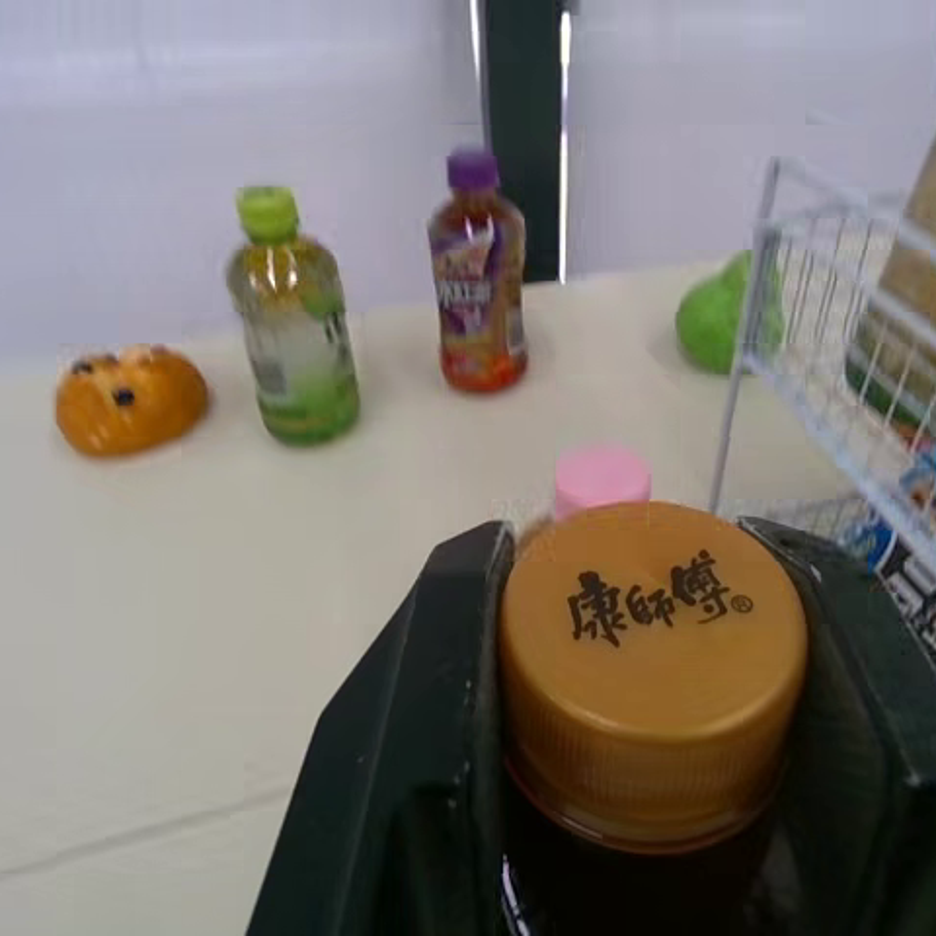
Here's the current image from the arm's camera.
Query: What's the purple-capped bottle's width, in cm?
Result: 5.7
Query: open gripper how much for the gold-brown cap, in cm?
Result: 2.7
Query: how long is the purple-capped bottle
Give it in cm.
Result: 15.8
